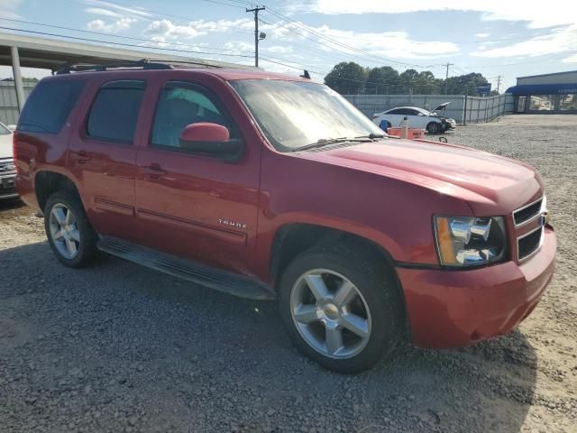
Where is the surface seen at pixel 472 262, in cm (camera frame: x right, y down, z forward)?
(101, 25, 246)

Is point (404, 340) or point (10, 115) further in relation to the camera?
point (10, 115)

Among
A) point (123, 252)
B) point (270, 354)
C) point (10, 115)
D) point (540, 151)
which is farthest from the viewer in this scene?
point (10, 115)

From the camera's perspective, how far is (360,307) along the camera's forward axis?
2881mm

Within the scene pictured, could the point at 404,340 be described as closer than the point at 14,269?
Yes

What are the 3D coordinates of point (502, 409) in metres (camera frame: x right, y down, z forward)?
(1.24, 1.12, 2.60)

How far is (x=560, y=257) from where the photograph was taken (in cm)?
498

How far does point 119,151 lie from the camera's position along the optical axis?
395cm

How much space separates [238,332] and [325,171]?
149 cm

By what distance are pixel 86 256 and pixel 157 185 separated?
1577 mm

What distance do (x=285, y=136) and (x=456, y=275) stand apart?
1.53 m

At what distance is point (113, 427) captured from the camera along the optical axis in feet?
8.08

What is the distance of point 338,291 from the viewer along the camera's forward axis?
9.36ft

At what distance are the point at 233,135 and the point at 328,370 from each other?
1766 mm

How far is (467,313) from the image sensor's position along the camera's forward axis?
243 centimetres

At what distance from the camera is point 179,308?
153 inches

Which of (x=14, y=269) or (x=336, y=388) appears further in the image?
(x=14, y=269)

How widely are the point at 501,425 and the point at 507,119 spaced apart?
177ft

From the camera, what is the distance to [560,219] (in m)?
6.43

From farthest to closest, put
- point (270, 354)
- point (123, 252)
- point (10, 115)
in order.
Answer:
1. point (10, 115)
2. point (123, 252)
3. point (270, 354)

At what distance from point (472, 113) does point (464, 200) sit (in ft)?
144

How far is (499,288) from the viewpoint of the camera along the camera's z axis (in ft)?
7.98

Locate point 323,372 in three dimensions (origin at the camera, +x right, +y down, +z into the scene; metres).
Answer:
(0.23, 1.03, 2.98)
